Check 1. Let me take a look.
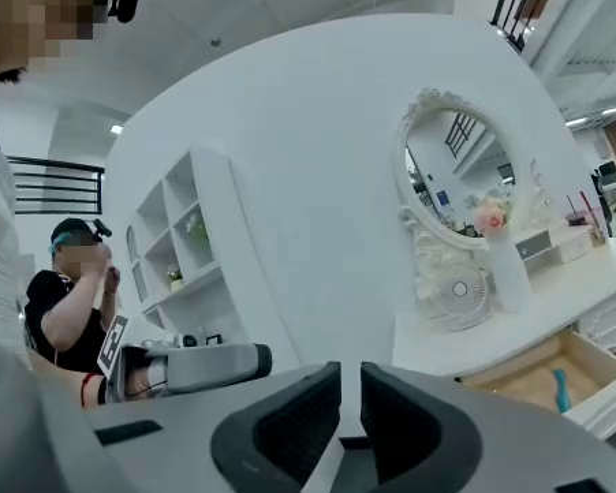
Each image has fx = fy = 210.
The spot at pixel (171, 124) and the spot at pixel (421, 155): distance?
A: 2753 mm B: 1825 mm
B
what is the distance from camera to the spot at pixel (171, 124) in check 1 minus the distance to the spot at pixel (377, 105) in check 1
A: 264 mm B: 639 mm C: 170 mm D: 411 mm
B
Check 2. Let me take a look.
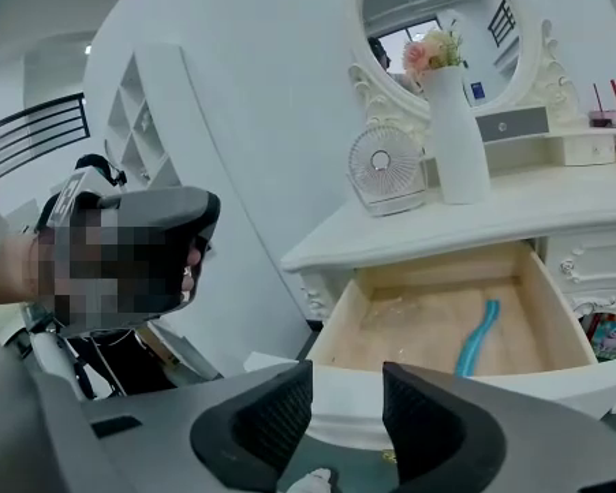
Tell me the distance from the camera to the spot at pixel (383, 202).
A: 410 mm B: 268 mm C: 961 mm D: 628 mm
A
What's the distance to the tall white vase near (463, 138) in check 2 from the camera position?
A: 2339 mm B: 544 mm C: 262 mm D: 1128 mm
C
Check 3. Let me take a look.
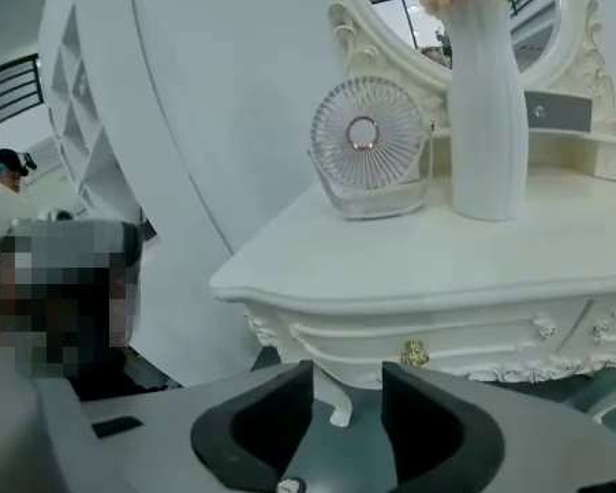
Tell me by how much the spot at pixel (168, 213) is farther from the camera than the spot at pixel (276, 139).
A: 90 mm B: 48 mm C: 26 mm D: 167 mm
D
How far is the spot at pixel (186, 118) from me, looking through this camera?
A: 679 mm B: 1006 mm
A
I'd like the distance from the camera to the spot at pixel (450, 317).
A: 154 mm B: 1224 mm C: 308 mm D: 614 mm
A
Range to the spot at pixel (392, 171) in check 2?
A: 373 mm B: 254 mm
A
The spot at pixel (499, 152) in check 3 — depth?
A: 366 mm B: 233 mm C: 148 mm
C
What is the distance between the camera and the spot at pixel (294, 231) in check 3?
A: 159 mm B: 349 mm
B
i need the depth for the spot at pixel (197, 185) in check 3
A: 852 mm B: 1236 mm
A
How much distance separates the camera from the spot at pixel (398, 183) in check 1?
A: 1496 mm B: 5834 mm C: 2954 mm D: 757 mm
D
